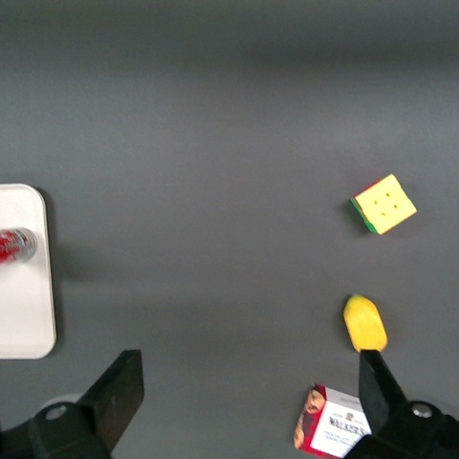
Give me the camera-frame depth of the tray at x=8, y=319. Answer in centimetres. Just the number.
56.5
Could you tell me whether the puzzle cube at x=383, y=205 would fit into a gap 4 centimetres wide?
no
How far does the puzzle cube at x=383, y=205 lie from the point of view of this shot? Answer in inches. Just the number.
18.2
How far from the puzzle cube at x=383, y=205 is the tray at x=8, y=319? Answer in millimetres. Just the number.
584
